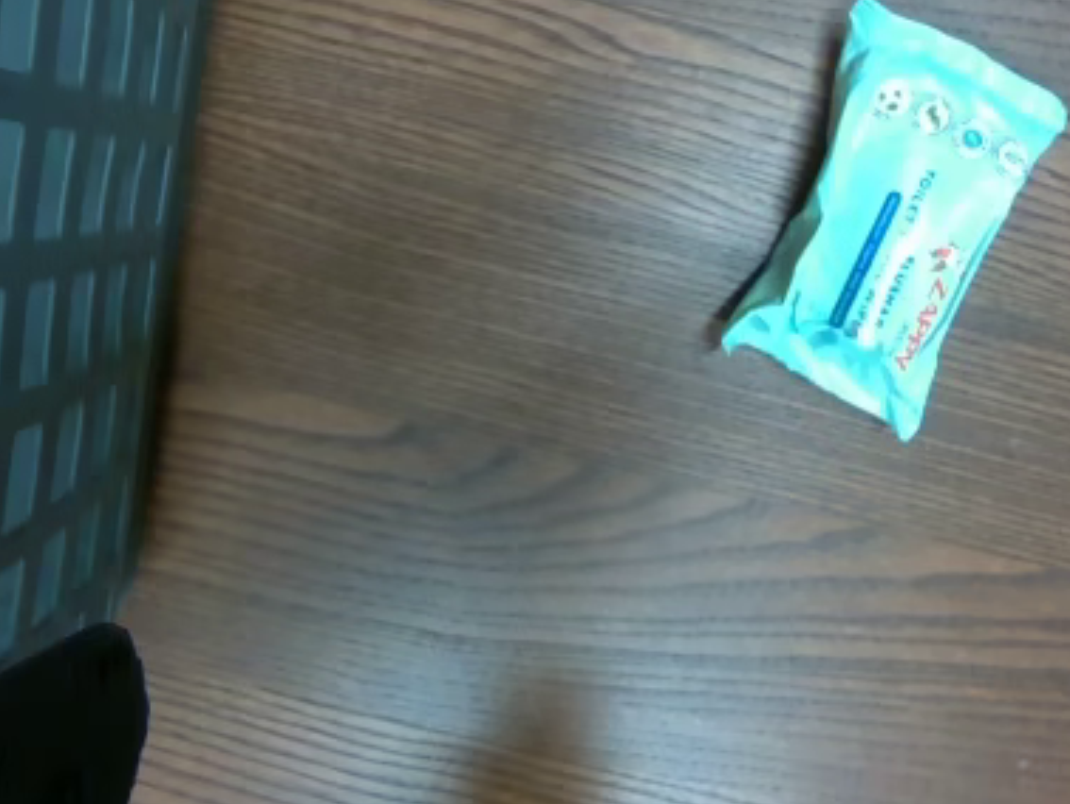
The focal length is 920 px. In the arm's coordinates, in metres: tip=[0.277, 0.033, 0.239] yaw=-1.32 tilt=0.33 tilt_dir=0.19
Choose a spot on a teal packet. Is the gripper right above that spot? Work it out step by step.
Teal packet: at (944, 125)
Where the gripper would land: (596, 359)
Gap right in the image: about 0.114 m
Gap up in the image: about 0.082 m
Image right, in the arm's axes = (cos(yaw), sin(yaw)) = (cos(-1.32), sin(-1.32)) = (0.248, -0.969)
Image up, in the arm's axes = (-sin(yaw), cos(yaw)) = (0.969, 0.248)
Move = gap right * image right + gap up * image up = 0.114 * (0.248, -0.969) + 0.082 * (0.969, 0.248) = (0.108, -0.090) m
Goal = tip + move = (0.277, 0.033) + (0.108, -0.090) = (0.385, -0.057) m
Distance to move = sqrt(0.108^2 + (-0.090)^2) = 0.141 m
Lined up (within 0.02 m)? 0.141 >= 0.02, so no
